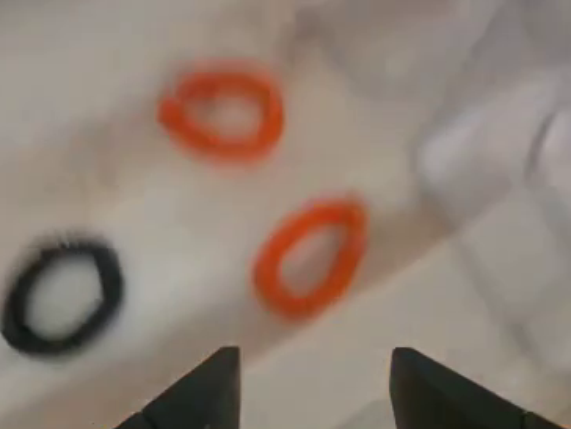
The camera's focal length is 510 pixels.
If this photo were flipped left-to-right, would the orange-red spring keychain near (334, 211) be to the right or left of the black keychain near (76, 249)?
left
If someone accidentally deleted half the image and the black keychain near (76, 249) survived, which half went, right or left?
right
